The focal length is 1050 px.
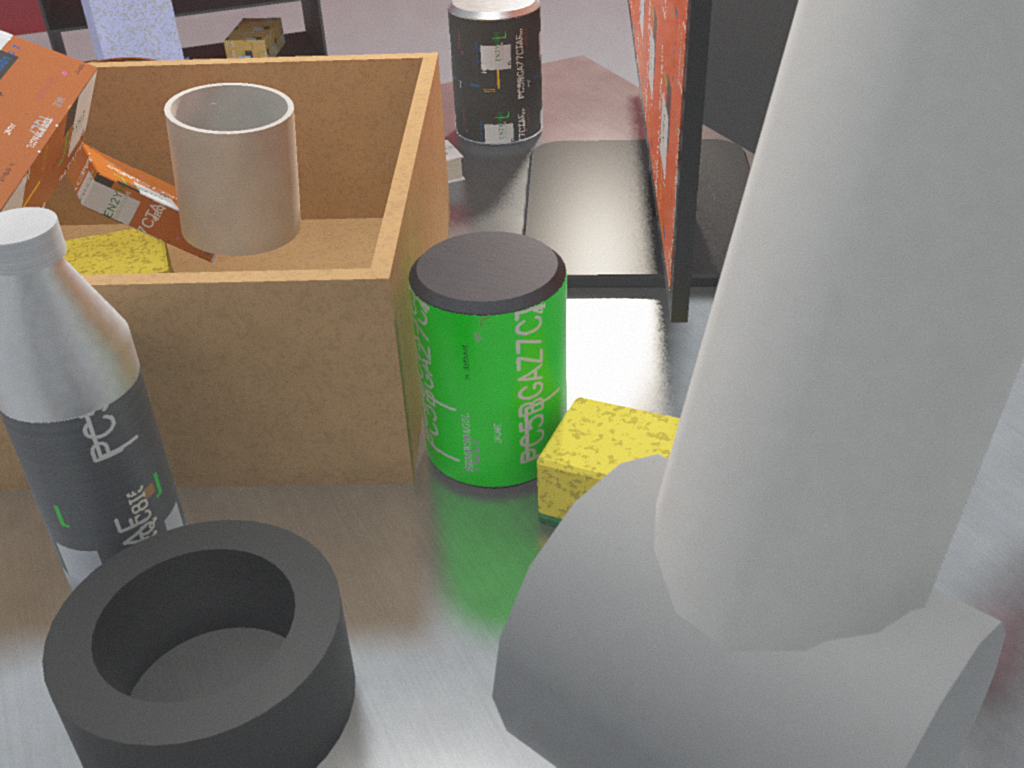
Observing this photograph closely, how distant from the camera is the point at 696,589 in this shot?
22.7 centimetres

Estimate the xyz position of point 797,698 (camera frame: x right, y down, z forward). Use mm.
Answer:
(58, 64, 213)

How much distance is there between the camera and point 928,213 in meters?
0.188

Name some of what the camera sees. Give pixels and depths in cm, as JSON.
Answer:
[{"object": "mug", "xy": [235, 168], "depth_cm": 58.9}]

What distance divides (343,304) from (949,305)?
319 millimetres

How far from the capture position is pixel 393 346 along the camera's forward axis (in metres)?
0.483

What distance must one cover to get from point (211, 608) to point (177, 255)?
1.158 ft

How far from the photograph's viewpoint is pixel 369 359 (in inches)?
19.20

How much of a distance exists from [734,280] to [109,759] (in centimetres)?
28.3

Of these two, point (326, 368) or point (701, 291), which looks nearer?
point (326, 368)

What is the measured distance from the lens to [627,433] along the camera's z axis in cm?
49.5

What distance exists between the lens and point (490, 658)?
17.35 inches

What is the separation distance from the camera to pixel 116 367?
416 millimetres

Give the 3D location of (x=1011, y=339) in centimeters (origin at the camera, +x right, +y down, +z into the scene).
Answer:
(9.6, -0.9, 20.1)

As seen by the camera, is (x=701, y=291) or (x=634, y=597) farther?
(x=701, y=291)

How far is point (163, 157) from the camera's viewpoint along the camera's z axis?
742 mm

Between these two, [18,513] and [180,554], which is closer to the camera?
[180,554]

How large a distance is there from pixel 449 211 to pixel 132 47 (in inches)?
52.52
